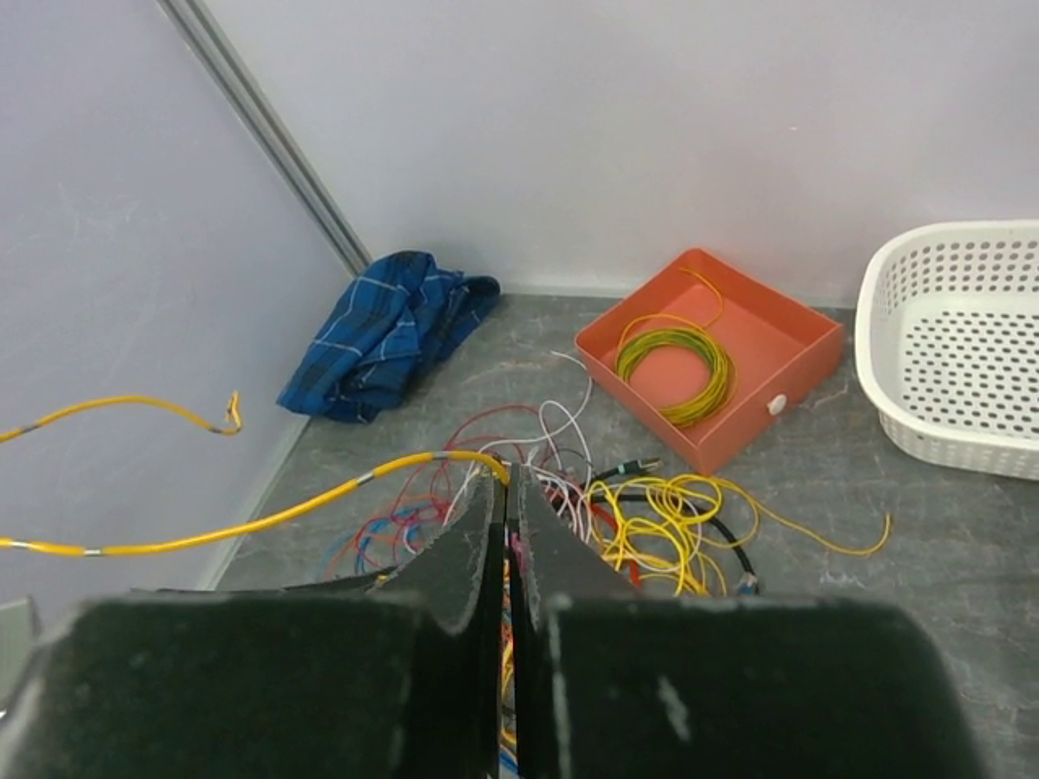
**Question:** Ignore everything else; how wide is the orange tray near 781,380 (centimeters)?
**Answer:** 19.5cm

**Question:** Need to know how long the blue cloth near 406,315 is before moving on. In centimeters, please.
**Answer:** 24.3cm

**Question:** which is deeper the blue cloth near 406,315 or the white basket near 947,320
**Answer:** the blue cloth

